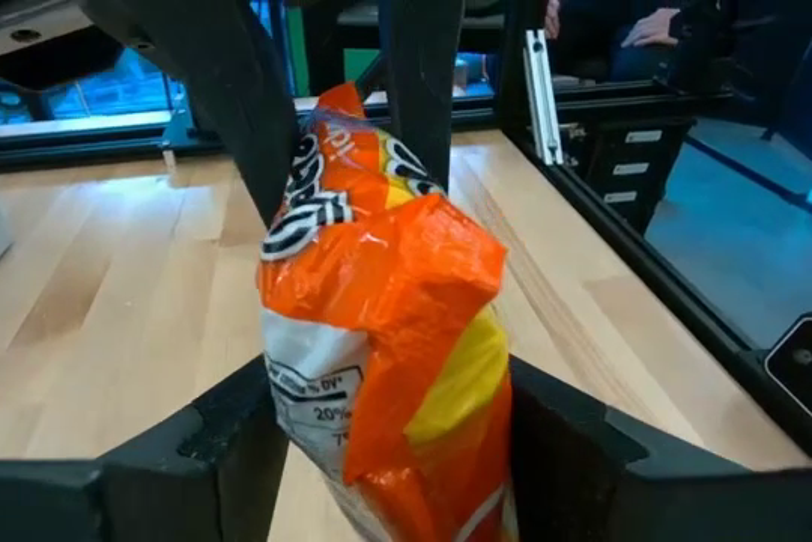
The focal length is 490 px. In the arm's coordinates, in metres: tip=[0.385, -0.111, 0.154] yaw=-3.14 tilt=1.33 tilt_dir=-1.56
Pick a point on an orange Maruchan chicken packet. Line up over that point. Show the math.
Orange Maruchan chicken packet: pixel (382, 265)
Where the gripper would land: (380, 360)
Error right in the picture ~ -0.002 m
Error up in the picture ~ -0.025 m (measured parallel to the ground, though from here the point appears above the landing spot)
Picture right, in the arm's axes = (cos(yaw), sin(yaw)) = (cos(-3.14), sin(-3.14)) = (-1.000, -0.002)
Picture up, in the arm's axes = (-sin(yaw), cos(yaw)) = (0.002, -1.000)
Move = error right * picture right + error up * picture up = -0.002 * (-1.000, -0.002) + (-0.025) * (0.002, -1.000) = (0.002, 0.025) m
New position = tip + move = (0.385, -0.111) + (0.002, 0.025) = (0.387, -0.086) m
Length of the move = sqrt(0.002**2 + 0.025**2) = 0.025 m
Lined up before the move (within 0.02 m)? 0.025 >= 0.02, so no
